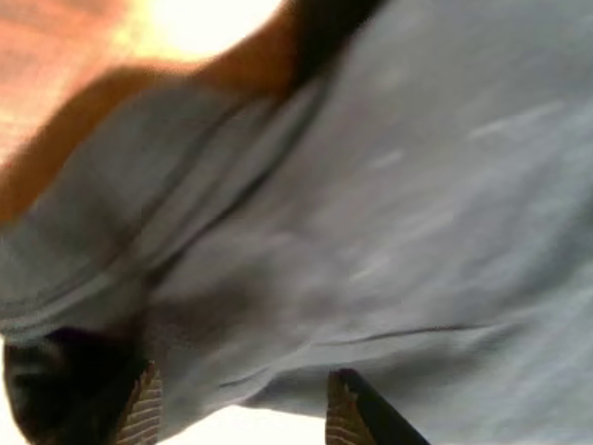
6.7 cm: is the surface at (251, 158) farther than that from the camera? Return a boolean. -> True
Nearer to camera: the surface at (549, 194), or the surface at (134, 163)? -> surface at (134, 163)
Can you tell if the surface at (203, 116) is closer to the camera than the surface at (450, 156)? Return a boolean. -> True
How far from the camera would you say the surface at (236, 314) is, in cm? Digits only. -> 14.6
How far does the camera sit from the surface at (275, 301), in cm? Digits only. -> 14.7
